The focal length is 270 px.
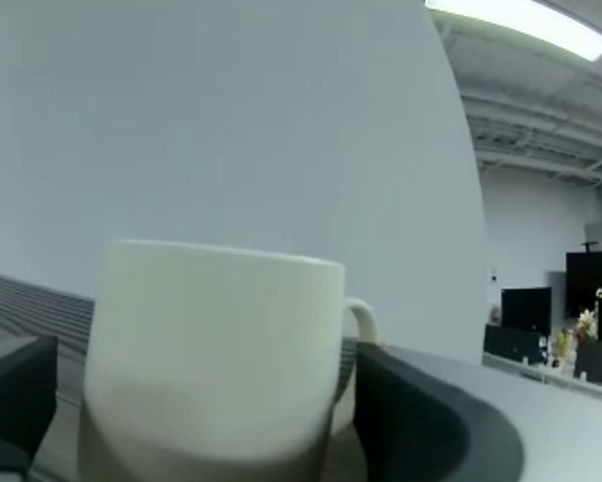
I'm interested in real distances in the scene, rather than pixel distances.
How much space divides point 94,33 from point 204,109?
0.751ft

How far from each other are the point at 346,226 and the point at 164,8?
0.34 m

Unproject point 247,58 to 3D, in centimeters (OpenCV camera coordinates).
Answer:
(-4.2, -18.2, 23.7)

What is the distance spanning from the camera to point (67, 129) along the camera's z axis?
0.21 m

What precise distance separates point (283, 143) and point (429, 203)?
134 mm

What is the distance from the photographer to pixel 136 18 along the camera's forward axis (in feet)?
0.77

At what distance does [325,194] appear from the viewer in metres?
0.23

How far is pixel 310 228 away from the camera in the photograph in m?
0.23

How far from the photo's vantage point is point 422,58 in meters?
0.25

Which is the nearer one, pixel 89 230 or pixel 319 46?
pixel 89 230

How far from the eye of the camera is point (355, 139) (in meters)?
0.24

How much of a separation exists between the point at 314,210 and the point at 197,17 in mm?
262

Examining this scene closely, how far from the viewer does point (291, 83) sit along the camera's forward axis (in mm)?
237

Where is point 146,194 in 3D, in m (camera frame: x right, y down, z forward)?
(-0.137, -0.042, 0.215)

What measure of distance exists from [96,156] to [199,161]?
11.7 centimetres

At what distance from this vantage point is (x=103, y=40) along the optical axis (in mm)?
227

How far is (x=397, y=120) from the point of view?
24.1 centimetres

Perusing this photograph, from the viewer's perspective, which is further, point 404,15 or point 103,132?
point 404,15

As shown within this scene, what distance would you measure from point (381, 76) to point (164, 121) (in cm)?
21.5

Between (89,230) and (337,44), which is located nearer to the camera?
(89,230)

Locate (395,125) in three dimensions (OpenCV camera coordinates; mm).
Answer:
(89, -99, 241)
